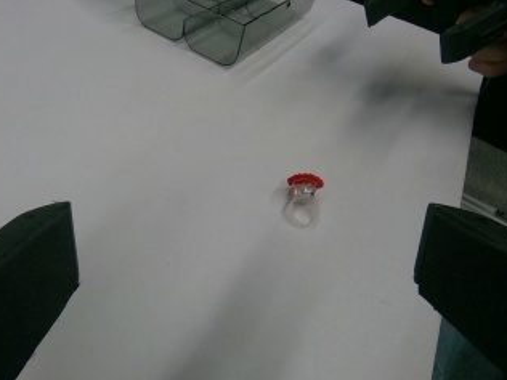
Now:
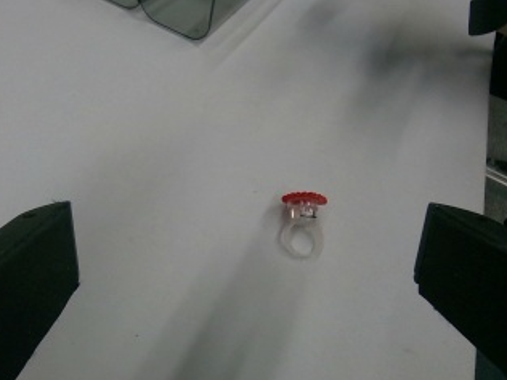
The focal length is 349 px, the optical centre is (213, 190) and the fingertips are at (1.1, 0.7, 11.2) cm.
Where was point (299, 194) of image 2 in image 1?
[301, 175]
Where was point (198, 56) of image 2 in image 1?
[225, 79]
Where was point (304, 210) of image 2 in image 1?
[305, 188]
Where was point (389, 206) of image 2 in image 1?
[378, 196]
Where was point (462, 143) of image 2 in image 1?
[446, 158]
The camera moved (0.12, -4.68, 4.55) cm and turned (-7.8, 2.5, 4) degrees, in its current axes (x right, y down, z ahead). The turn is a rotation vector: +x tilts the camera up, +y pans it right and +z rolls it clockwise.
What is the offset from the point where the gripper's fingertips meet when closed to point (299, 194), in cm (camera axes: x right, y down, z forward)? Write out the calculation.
Same point in image 1: (301, 175)
Lens distortion: small
Without the rotation = (301, 175) rotated by (7.8, -2.5, -4) degrees = (283, 122)
Disparity in y = 122 - 194 = -72 px
Pixels from centre = 122 - 190 = -68 px
Depth = (focal length · move down - pixels from centre · move ahead) / disparity = (349 · (-4.68) - (-68) · 4.55) / (-72) = (-1633.32 - (-309.4)) / (-72) = -1323.92 / (-72) = 18.4 cm
Right of the camera = (x - centre x) · depth / focal length = (299 - 213) · 18.4 / 349 = 4.5 cm
Down from the camera = (y - centre y) · depth / focal length = (194 - 190) · 18.4 / 349 = 0.2 cm
From the fingertips = (right, down, depth) - fingertips = (4.5, 0.2, 18.4) - (1.1, 0.7, 11.2) = (3.4, -0.5, 7.2) cm
Between the fingers? no
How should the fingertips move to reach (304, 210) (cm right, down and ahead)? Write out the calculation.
Same point in image 1: (305, 188)
Lens distortion: small
Without the rotation = (305, 188) rotated by (7.8, -2.5, -4) degrees = (288, 135)
Disparity in y = 135 - 210 = -75 px
Pixels from centre = 135 - 190 = -55 px
Depth = (focal length · move down - pixels from centre · move ahead) / disparity = (349 · (-4.68) - (-55) · 4.55) / (-75) = (-1633.32 - (-250.25)) / (-75) = -1383.07 / (-75) = 18.4 cm
Right of the camera = (x - centre x) · depth / focal length = (304 - 213) · 18.4 / 349 = 4.8 cm
Down from the camera = (y - centre y) · depth / focal length = (210 - 190) · 18.4 / 349 = 1.1 cm
From the fingertips = (right, down, depth) - fingertips = (4.8, 1.1, 18.4) - (1.1, 0.7, 11.2) = (3.7, 0.4, 7.2) cm
Between the fingers? no
